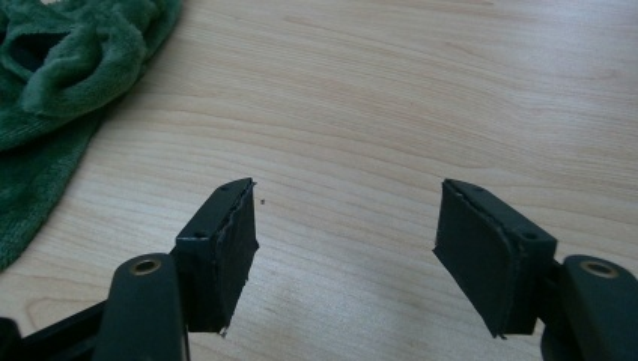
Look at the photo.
Straight-line distance, pixel 295,266 to the cloth at pixel 66,83: 6 inches.
By my estimate, the cloth at pixel 66,83 is 6 inches from the camera.
Seen from the camera, pixel 295,266 lies at a depth of 5 inches.
